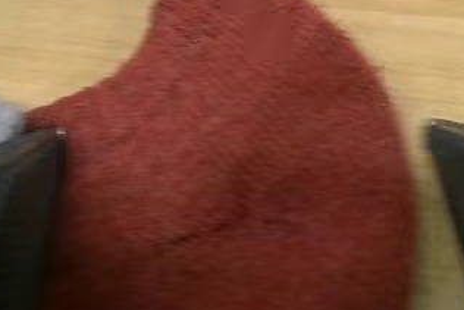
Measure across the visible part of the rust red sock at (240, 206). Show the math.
Actual size ≈ 6.3 cm
Edges: (66, 193), (416, 221)
Size in the image = √((416 − 66)² + (221 − 193)²) = 351 px
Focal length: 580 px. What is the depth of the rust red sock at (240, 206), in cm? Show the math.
Depth = focal length × actual size / size in the image = 580 × 6.3 / 351 = 10.4 cm
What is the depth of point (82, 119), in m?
0.114
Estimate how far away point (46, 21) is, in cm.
14.3
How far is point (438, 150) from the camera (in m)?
0.093
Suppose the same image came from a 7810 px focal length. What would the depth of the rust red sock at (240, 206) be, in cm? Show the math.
Depth = focal length × actual size / size in the image = 7810 × 6.3 / 351 = 140.2 cm
